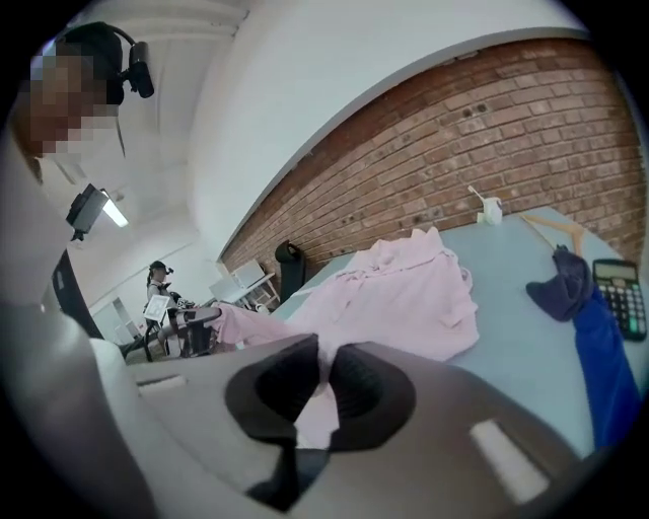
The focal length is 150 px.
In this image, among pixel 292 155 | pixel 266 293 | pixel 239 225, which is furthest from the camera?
pixel 266 293

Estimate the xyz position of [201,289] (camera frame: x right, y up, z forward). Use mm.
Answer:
(-2984, -732, 3008)

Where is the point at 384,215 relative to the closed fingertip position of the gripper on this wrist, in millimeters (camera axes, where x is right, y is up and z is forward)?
(310, 280, 649)

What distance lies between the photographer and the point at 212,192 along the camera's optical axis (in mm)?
1574

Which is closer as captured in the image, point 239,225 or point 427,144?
point 427,144

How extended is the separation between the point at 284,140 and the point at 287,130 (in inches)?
2.33

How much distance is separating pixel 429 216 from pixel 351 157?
0.486 m

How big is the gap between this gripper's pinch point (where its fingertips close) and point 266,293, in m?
1.854

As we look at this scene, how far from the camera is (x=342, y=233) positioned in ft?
3.173

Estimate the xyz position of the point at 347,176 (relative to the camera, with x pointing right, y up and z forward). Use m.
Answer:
(0.112, 0.445, 0.769)

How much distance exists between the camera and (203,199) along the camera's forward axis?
1907mm

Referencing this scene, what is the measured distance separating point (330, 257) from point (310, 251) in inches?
7.44

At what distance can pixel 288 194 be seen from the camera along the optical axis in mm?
1074

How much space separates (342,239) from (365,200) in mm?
305

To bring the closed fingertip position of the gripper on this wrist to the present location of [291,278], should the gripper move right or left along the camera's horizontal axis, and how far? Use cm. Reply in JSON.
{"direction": "left", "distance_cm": 27.2}

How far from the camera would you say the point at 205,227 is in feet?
8.019

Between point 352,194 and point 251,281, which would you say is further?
point 251,281

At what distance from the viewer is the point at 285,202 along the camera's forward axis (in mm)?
1131

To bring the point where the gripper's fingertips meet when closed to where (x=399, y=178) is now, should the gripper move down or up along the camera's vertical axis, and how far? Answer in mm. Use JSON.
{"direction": "up", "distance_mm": 426}

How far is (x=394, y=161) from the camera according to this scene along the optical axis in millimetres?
601

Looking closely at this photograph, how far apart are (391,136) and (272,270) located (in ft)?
5.689

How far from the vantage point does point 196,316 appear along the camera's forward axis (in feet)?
0.882

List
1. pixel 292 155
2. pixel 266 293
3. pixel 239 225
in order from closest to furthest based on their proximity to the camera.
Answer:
pixel 292 155
pixel 239 225
pixel 266 293

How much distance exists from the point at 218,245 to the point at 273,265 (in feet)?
4.751

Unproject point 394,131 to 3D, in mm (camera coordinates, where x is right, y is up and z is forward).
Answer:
(302, 566, 528)

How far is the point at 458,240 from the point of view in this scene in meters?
0.478

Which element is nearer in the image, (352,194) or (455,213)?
(455,213)
